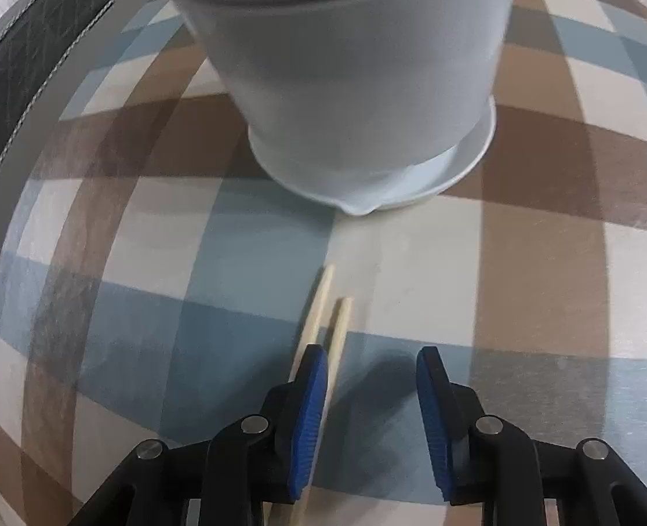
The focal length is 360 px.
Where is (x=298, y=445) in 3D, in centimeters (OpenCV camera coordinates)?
(-0.7, 4.2, 7.5)

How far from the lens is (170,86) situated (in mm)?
219

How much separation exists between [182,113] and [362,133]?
0.512ft

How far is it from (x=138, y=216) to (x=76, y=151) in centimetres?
11.8

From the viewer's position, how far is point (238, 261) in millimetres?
157

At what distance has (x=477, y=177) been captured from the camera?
14.8 centimetres

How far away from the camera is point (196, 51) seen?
0.23 m

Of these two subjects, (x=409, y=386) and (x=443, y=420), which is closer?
(x=443, y=420)

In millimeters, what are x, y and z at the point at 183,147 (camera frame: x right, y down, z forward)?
(-83, -66, 190)

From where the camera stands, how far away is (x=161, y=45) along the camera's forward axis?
0.25 metres

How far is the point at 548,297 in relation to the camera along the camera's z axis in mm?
124

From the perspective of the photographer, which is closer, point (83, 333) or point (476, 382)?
point (476, 382)

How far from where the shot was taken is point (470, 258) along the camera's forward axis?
0.447 feet

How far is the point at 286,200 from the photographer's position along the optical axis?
162 millimetres

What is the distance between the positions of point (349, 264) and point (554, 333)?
0.09 meters

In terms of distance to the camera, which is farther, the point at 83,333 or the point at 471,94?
the point at 83,333

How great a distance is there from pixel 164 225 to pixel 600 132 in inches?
9.47

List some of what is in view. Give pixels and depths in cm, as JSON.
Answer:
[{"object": "checked tablecloth", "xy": [538, 279], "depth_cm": 12.7}, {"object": "white divided utensil holder", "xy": [353, 64], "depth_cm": 7.5}]
